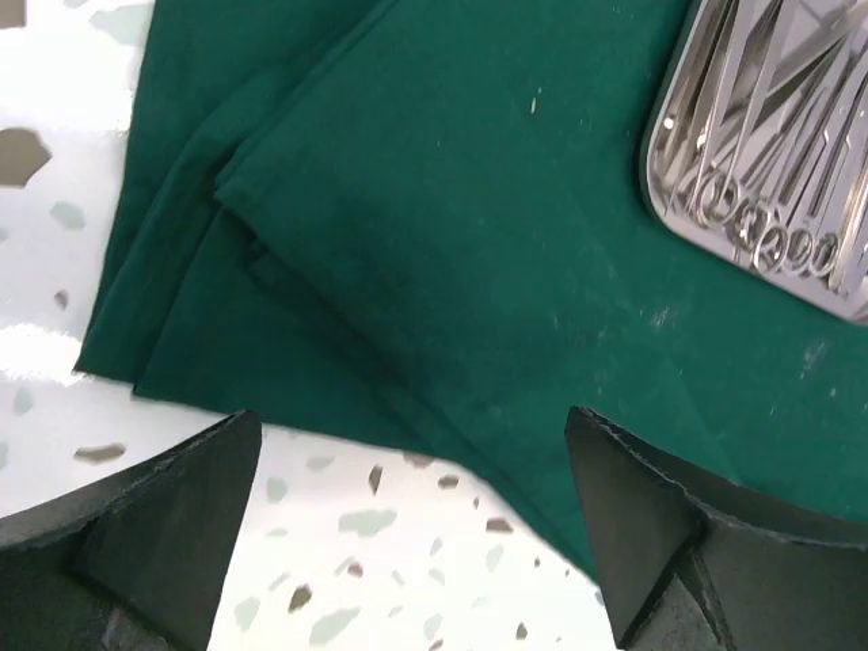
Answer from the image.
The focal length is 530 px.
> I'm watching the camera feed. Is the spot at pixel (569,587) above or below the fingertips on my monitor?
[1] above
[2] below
2
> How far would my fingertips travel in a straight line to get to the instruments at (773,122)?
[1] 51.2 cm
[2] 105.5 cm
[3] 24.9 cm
3
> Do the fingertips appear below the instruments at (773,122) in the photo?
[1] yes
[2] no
1
